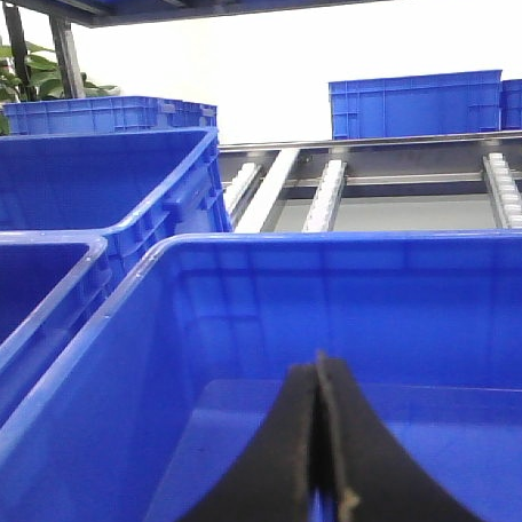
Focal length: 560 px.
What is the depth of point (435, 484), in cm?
7.0
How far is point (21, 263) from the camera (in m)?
0.528
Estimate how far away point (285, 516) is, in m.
0.065
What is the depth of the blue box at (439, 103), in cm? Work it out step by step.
True span ≈ 42.2 cm
Opposite edges: (332, 110), (500, 100)
Apparent span = √((500 − 332)² + (110 − 100)²) = 168 px
Distance from the camera = focal length × true span ÷ apparent span = 560 × 42.2 ÷ 168 = 140.7 cm
